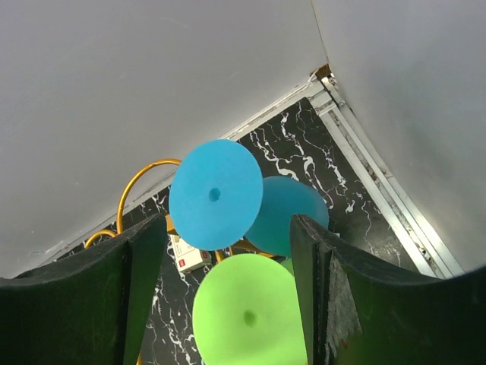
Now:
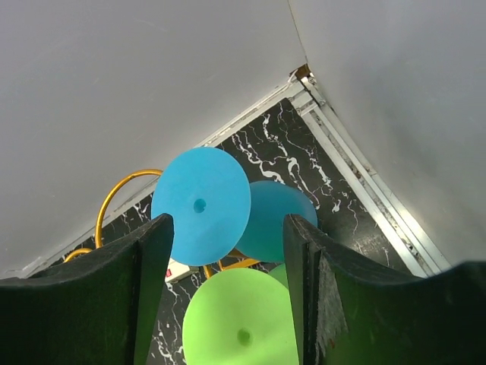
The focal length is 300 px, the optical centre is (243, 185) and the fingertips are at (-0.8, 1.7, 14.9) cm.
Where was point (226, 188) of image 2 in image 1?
[240, 179]
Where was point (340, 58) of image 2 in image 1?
[360, 60]
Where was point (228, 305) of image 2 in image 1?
[235, 288]
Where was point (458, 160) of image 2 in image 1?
[472, 164]
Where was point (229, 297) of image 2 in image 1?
[237, 281]
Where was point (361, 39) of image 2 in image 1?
[381, 41]
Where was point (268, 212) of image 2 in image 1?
[280, 206]
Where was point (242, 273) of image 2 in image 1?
[250, 258]
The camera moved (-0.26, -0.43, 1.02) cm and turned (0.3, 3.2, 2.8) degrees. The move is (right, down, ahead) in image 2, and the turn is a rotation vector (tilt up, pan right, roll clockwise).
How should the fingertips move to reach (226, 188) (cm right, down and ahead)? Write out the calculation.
Match in image 1: (240, 179)
Lens distortion: small
With the camera's turn undone = (240, 179) rotated by (-0.3, -3.2, -2.8) degrees = (223, 181)
Shift in y = 181 − 188 = -7 px, too small to triangulate
Estimated depth ≈ 18.1 cm
Right of the camera = (x − centre x) × depth / focal length = (226 − 243) × 18.1 / 300 = -1.0 cm
Down from the camera = (y − centre y) × depth / focal length = (188 − 185) × 18.1 / 300 = 0.2 cm
Offset = (right, down, depth) − fingertips = (-1.0, 0.2, 18.1) − (-0.8, 1.7, 14.9) = (-0.2, -1.5, 3.2) cm
Between the fingers? no
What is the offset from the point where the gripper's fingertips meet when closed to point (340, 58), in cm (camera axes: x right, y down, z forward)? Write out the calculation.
Match in image 1: (360, 60)
Lens distortion: small
With the camera's turn undone = (360, 60) rotated by (-0.3, -3.2, -2.8) degrees = (335, 59)
Shift in x = 335 − 340 = -5 px, too small to triangulate
Estimated depth ≈ 33.0 cm
Right of the camera = (x − centre x) × depth / focal length = (340 − 243) × 33.0 / 300 = 10.7 cm
Down from the camera = (y − centre y) × depth / focal length = (58 − 185) × 33.0 / 300 = -14.0 cm
Offset = (right, down, depth) − fingertips = (10.7, -14.0, 33.0) − (-0.8, 1.7, 14.9) = (11.5, -15.7, 18.1) cm
Between the fingers? no
